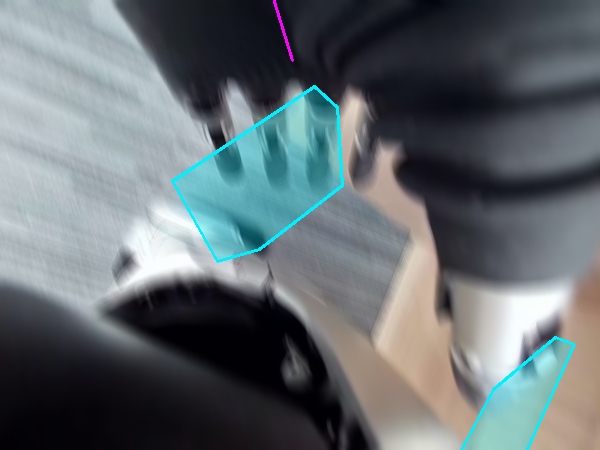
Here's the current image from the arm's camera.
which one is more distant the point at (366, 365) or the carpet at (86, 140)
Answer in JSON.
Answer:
{"result": "carpet at (86, 140)"}
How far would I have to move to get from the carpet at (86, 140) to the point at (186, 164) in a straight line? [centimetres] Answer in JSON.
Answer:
{"result_cm": 17.6}
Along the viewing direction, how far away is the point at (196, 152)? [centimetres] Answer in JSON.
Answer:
{"result_cm": 57.8}
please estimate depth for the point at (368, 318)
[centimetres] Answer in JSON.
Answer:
{"result_cm": 71.0}
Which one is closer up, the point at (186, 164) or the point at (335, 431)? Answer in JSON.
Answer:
{"result": "point at (335, 431)"}
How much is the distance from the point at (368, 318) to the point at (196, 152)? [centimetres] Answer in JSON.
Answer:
{"result_cm": 54.8}
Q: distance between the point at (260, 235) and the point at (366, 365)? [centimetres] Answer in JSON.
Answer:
{"result_cm": 55.6}
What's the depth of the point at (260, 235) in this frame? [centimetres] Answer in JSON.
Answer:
{"result_cm": 61.8}
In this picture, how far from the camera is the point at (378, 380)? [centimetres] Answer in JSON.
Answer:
{"result_cm": 7.2}
